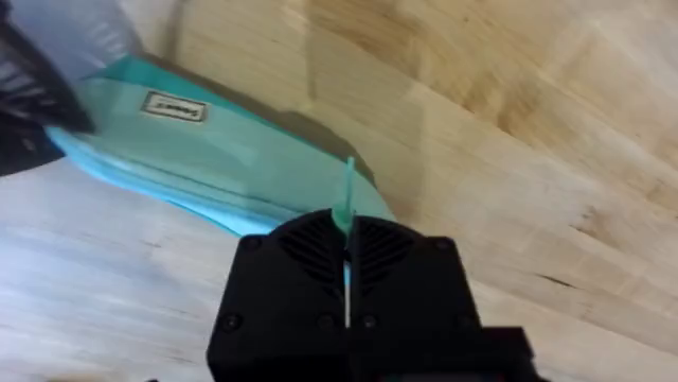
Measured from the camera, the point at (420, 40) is two hundred sixty-seven millimetres away.
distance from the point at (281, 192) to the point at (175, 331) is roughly two hundred thirty-four millimetres
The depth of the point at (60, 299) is three hundred twenty-four millimetres.
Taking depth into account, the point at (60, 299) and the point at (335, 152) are two hundred sixty-one millimetres apart.
